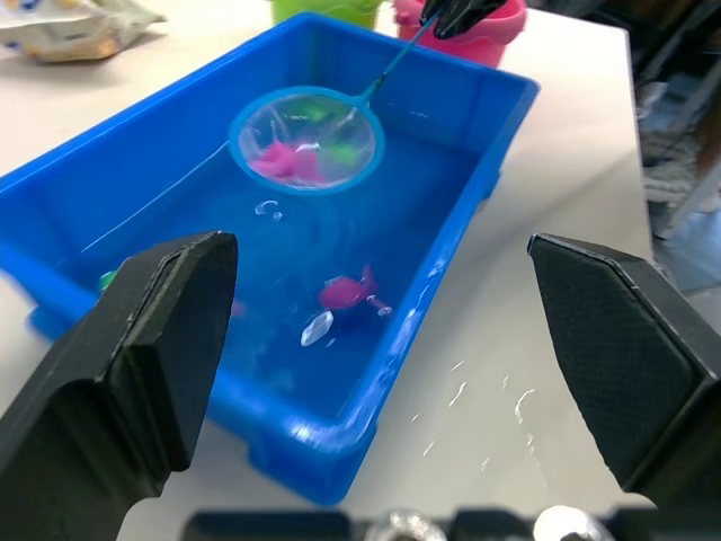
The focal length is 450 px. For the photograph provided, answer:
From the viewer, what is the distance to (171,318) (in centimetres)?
6.1

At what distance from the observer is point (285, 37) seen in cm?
33.5

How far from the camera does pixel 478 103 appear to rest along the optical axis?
347 mm

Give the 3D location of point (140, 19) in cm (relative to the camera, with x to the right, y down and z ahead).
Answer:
(-23.6, -26.8, 47.1)

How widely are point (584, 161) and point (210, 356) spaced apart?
1.475ft

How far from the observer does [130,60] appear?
0.468m

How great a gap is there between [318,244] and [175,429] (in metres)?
0.220

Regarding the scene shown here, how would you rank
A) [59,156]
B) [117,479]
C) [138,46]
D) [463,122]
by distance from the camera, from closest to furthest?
[117,479] → [59,156] → [463,122] → [138,46]

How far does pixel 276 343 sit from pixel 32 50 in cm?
41.2

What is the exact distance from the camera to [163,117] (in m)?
0.255

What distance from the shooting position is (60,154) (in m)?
0.211

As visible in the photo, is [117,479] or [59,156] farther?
[59,156]

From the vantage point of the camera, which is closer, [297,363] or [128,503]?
[128,503]

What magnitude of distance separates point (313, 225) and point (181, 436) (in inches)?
9.07

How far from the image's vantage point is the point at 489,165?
25.4cm

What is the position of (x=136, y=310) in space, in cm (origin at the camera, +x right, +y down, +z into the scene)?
(-3.1, 0.6, 6.1)

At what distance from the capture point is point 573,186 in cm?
40.3

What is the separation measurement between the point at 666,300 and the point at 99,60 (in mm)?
558

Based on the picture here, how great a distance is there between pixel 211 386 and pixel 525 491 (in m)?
0.196

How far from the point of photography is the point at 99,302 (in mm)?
62

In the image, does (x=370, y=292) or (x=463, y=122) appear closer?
(x=370, y=292)

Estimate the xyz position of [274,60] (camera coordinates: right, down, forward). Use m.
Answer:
(-0.063, -0.155, 0.327)

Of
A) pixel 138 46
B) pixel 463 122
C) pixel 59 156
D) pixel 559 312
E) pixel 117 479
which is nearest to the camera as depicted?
pixel 117 479
